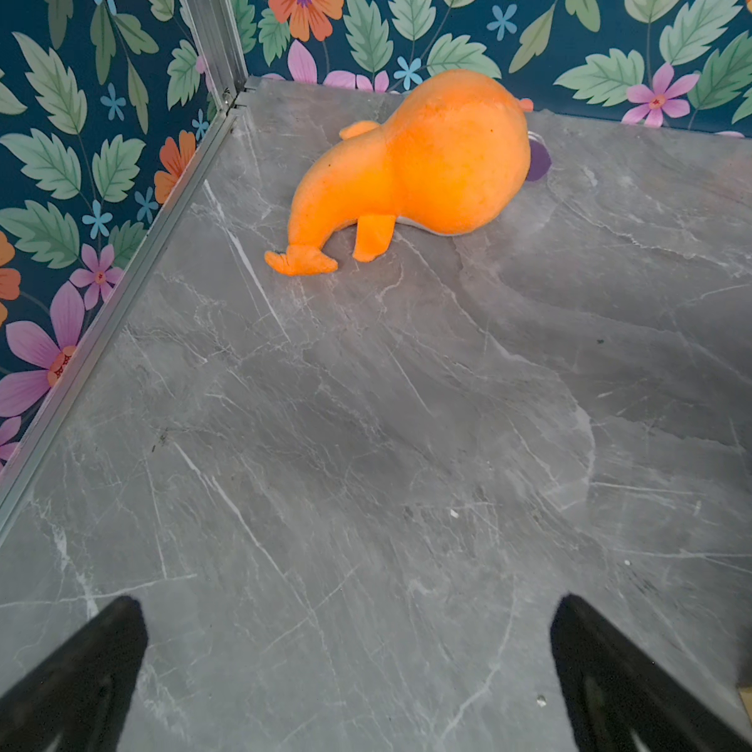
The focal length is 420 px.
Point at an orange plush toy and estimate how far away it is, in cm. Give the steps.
Pixel: (431, 170)
Edges: (268, 263), (522, 113)
Size in pixels = sqrt((522 - 268)^2 + (263 - 113)^2) = 295 px
True size ≈ 22.5 cm
Depth = focal length * true size / size in pixels = 420 * 22.5 / 295 = 32.0 cm
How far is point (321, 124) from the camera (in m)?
0.459
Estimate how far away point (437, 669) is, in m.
0.247
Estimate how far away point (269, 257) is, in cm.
36.8
